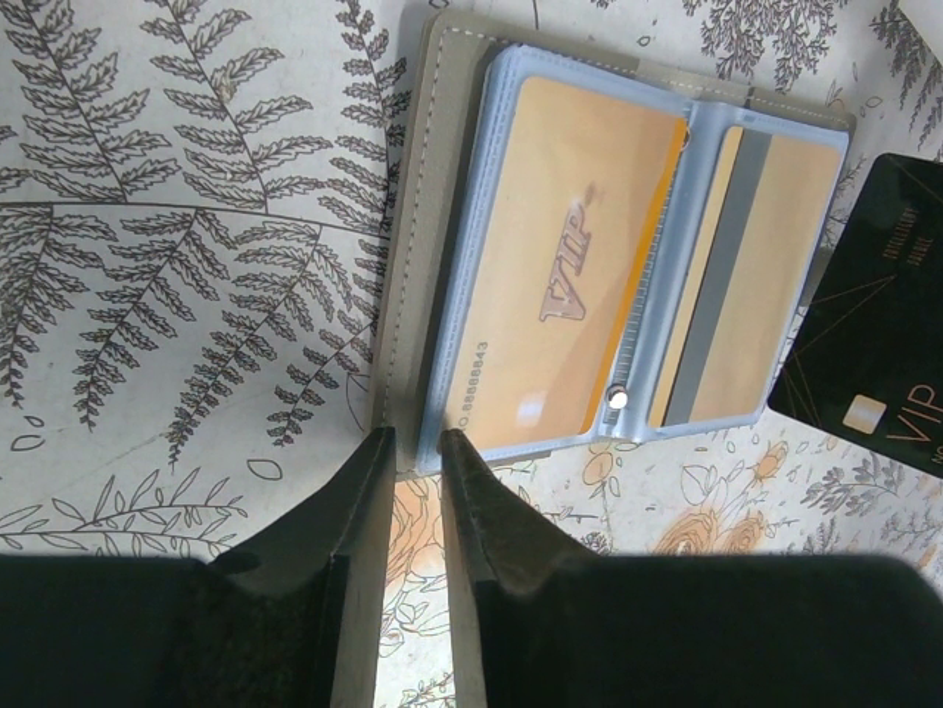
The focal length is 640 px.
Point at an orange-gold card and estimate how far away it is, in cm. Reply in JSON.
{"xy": [596, 146], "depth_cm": 13.7}
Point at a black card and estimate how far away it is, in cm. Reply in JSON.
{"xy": [942, 254], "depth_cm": 17.9}
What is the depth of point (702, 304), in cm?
17.7
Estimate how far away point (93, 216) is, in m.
0.11
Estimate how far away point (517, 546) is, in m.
0.08
